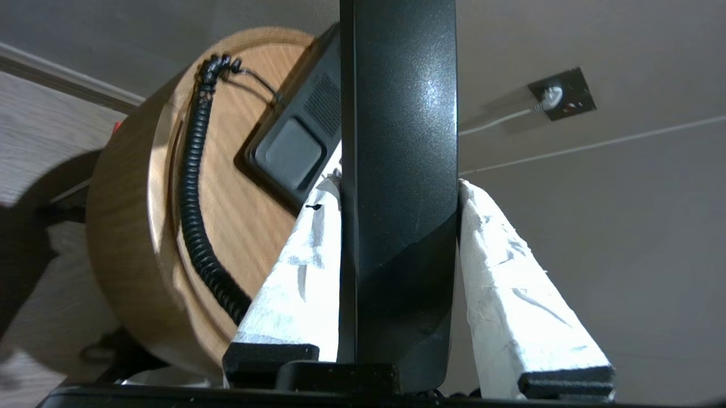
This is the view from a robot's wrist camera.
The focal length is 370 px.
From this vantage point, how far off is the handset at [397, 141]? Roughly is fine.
~4 inches
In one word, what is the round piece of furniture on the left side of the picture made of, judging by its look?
Wood
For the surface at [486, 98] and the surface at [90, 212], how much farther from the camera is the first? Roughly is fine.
~15 inches
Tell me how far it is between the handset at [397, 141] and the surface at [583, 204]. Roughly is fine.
~38 inches
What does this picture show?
A gripper with white-wrapped fingers holds a long black handset in front of a corded phone base on a round wooden stand near a wall.
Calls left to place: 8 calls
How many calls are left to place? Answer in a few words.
8 calls
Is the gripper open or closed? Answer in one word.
Open
